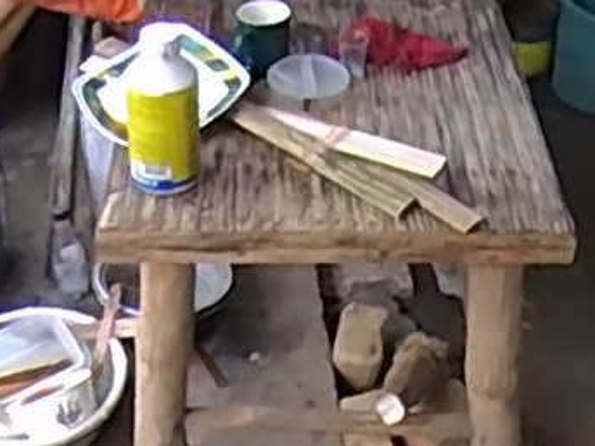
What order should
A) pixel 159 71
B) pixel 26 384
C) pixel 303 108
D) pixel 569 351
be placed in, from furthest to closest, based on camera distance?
pixel 569 351 > pixel 26 384 > pixel 303 108 > pixel 159 71

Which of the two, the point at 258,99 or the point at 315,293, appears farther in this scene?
the point at 315,293

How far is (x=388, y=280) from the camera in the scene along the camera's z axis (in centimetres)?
233.2

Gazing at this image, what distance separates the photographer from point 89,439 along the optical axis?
5.850 feet

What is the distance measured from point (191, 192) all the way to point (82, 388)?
471 mm

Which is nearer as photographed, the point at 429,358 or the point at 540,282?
the point at 429,358

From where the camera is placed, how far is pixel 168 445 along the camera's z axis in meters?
1.722

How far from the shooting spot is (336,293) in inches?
90.38

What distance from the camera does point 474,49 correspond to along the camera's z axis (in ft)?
6.014

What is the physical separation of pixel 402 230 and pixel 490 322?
30.0 cm

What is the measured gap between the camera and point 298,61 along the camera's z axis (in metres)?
1.723

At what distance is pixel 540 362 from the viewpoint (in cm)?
204.5

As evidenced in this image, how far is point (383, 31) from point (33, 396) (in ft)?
2.772

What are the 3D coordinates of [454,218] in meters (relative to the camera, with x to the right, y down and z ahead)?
(0.213, -0.006, 1.462)

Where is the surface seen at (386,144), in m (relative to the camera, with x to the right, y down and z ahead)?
(0.131, -0.116, 1.582)

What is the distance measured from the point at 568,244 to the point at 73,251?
3.447 feet

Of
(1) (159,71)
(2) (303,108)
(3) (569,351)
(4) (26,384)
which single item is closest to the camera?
(1) (159,71)

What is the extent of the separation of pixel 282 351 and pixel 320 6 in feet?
2.151

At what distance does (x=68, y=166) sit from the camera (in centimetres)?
225.9

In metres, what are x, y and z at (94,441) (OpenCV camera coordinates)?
(-0.341, 0.367, 1.796)

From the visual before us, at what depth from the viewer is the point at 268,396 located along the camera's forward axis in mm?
1914

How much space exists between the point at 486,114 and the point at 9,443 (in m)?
0.905

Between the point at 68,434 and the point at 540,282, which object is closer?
the point at 68,434
